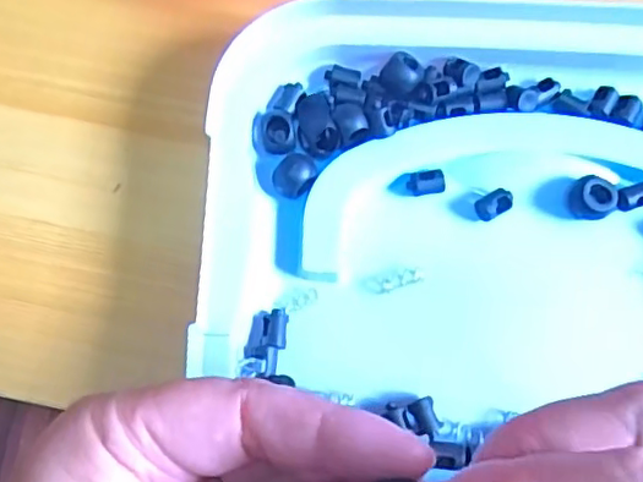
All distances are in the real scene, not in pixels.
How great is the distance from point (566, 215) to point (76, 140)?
208mm

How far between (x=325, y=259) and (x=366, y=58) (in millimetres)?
95

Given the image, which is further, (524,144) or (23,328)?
(524,144)

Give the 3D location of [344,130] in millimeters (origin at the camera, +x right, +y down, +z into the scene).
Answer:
(9, -45, 292)

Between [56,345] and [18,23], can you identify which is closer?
[56,345]

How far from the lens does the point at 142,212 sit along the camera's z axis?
11.44 inches

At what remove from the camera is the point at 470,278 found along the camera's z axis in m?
0.288

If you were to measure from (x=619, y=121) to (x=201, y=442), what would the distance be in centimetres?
23.2

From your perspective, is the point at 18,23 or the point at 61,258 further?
the point at 18,23

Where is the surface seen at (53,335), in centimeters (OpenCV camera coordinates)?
(-10.3, 3.6, 27.0)

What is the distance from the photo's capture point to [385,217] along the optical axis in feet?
0.951

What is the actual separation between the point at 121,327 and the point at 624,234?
0.670 feet

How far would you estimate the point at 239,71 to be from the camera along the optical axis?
0.289 meters

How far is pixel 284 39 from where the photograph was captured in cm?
29.5

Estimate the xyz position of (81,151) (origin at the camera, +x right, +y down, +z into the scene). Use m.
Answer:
(-0.103, -0.038, 0.303)

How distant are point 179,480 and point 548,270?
0.179m

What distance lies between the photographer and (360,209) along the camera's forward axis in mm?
288

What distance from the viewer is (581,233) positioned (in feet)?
0.970

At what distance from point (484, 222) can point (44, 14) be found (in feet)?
0.734

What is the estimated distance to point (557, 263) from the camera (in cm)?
29.2

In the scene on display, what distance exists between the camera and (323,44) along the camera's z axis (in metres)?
0.304
